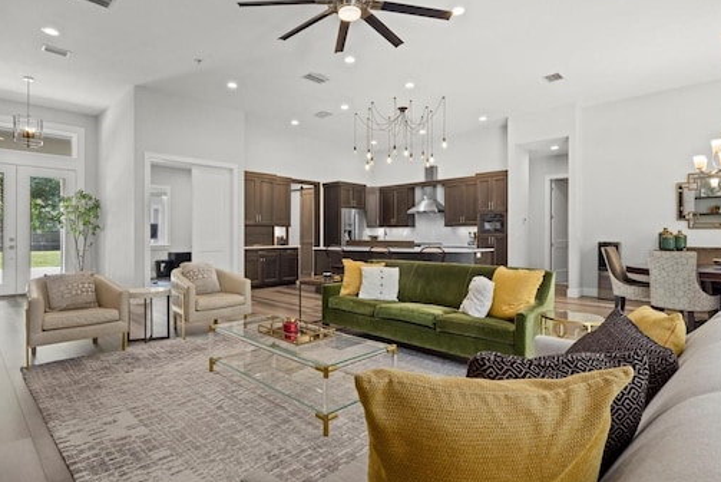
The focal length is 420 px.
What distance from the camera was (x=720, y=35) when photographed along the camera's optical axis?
195 inches

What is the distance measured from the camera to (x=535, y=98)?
277 inches

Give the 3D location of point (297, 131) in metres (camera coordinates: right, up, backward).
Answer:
(-1.39, 2.39, -9.08)

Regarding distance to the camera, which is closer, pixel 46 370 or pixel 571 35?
pixel 46 370

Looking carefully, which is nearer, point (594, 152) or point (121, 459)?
point (121, 459)

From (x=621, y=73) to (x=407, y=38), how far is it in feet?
10.9

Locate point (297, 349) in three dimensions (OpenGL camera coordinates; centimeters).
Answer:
(-45, -76, -293)

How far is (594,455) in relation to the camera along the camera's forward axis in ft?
2.50

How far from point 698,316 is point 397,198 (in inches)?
239

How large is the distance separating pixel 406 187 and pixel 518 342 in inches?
280

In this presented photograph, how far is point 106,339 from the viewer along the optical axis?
14.2ft

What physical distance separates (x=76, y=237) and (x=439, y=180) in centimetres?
729

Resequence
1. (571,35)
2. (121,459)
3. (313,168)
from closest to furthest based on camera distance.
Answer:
(121,459) < (571,35) < (313,168)

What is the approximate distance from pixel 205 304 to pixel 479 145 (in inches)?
267

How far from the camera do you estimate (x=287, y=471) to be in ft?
6.65

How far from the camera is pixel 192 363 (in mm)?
3579

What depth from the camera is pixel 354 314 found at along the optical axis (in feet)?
14.3

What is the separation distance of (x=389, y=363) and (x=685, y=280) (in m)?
3.27

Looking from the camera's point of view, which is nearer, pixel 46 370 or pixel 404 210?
pixel 46 370

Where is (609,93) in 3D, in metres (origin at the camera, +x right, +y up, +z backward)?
(3.94, 2.33, -6.86)

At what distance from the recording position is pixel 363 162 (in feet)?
35.8

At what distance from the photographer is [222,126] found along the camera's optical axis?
7.23m

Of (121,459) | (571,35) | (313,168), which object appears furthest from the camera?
(313,168)
